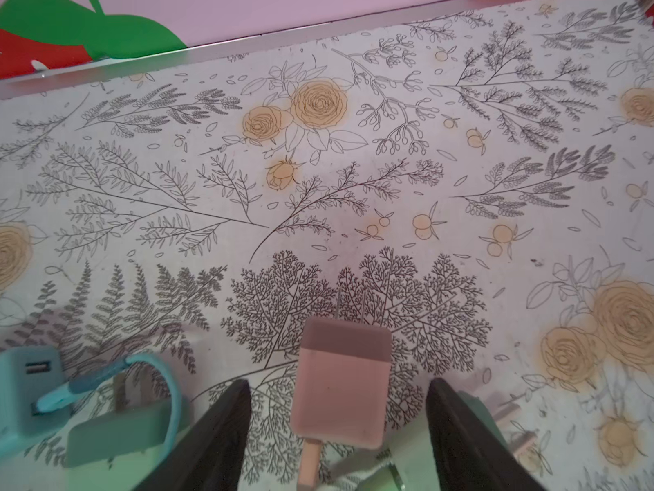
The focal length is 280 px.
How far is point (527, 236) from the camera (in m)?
0.164
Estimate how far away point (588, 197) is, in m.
0.170
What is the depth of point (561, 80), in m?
0.195
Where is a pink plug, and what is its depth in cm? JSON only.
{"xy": [342, 383], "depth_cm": 12.1}
